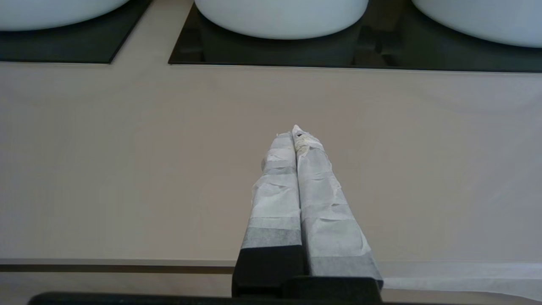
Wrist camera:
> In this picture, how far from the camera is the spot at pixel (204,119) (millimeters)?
Approximately 273 millimetres.
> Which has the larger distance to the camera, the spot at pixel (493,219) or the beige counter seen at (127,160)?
The beige counter seen at (127,160).
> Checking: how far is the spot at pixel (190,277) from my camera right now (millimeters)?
Approximately 184 millimetres.
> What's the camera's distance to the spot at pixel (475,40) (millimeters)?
Approximately 355 millimetres.
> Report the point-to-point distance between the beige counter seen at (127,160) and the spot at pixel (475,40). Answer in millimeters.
Approximately 439 millimetres.
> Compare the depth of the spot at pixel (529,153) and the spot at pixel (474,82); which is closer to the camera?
The spot at pixel (529,153).
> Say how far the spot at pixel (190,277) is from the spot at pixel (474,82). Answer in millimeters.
Approximately 350 millimetres.
